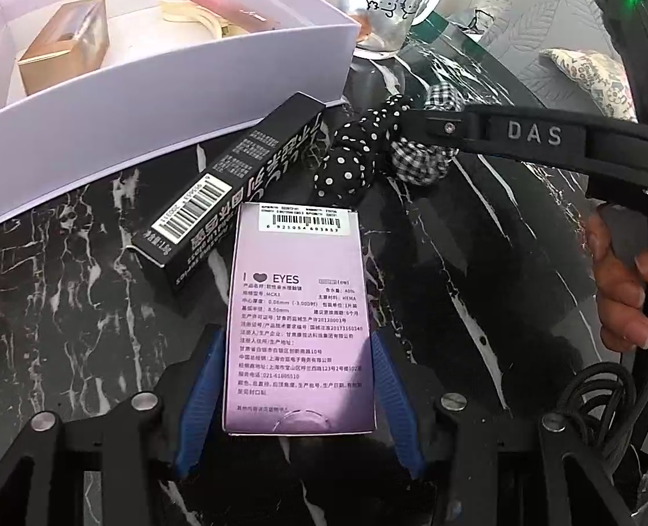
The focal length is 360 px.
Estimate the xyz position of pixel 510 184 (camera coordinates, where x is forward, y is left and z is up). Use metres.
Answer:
(0.212, -0.127, 0.050)

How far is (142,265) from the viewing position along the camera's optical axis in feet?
0.40

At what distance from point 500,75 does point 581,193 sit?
0.17 metres

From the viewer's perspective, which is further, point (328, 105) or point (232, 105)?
point (328, 105)

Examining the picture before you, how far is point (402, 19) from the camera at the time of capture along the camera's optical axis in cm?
22.0

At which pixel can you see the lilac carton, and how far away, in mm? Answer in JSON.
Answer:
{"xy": [300, 318], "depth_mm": 119}

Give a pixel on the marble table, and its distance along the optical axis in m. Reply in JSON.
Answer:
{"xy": [8, 370], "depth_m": 0.095}

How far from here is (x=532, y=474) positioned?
0.197 ft

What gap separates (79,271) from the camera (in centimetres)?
12.4

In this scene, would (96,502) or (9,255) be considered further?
(9,255)

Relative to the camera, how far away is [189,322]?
0.417ft

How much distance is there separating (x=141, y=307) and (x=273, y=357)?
5.8cm

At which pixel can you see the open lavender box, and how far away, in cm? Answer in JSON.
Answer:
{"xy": [135, 122], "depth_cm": 13.8}

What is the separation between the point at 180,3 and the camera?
22.1 cm

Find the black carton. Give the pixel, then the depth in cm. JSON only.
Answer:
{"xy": [233, 191], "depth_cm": 13.0}

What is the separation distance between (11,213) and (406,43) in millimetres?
350

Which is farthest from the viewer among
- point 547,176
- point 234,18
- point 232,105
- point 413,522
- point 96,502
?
point 547,176

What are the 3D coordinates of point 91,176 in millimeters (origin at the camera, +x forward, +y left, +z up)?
(145, 115, 42)

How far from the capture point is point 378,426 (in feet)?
0.40

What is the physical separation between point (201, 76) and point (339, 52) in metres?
0.08

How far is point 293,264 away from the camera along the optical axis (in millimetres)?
129
